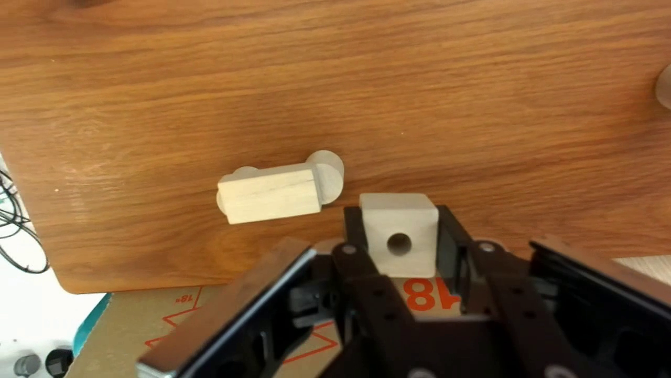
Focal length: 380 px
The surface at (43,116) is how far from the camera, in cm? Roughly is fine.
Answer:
around 27 centimeters
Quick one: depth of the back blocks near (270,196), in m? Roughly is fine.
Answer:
around 0.23 meters
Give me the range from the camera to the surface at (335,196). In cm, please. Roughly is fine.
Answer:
around 25 centimeters
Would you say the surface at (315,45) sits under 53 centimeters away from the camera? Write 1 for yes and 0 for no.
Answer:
1
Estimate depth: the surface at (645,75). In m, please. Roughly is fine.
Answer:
around 0.24 meters
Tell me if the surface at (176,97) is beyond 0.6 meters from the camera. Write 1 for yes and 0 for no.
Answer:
0
